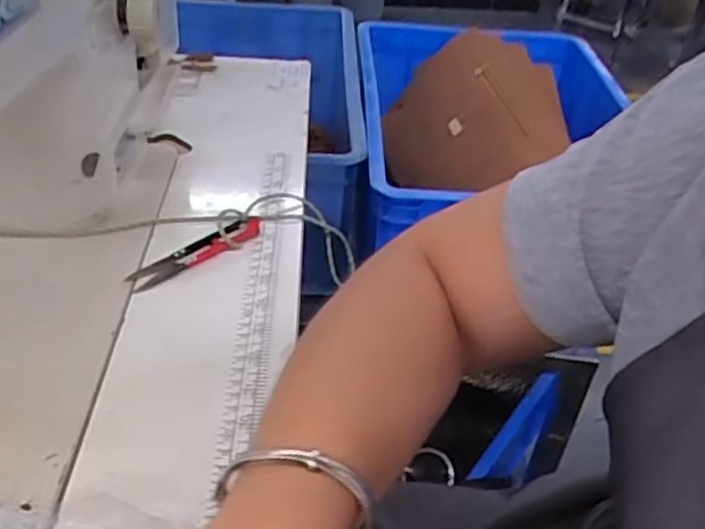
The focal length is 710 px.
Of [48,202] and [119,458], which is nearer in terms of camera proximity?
[119,458]

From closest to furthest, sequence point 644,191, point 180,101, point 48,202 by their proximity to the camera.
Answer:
1. point 644,191
2. point 48,202
3. point 180,101

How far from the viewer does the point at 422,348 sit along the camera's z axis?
332mm

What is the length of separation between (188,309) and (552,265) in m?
0.246

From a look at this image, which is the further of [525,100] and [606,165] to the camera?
[525,100]

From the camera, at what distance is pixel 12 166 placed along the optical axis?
462mm

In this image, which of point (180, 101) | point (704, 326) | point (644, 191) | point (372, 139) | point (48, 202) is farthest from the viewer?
point (372, 139)

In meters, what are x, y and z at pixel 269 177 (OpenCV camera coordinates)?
(-0.070, -0.074, 0.601)

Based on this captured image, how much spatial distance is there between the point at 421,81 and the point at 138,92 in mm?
559

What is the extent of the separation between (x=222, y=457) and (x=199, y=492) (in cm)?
2.5

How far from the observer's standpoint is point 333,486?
0.251m

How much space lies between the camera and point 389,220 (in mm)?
747

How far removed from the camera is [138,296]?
1.540ft

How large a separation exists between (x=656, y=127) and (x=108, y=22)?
0.389 meters

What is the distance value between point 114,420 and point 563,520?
32.4 cm

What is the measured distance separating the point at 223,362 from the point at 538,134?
60.1 centimetres

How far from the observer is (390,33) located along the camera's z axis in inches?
42.86

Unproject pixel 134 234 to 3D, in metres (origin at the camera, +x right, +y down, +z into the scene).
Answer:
(-0.161, -0.022, 0.525)

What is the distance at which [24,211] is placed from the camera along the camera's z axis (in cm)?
49.0

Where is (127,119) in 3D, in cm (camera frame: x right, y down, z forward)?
(-18.7, -12.0, 59.2)

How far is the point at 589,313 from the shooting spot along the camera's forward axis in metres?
0.317

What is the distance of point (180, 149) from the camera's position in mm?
619
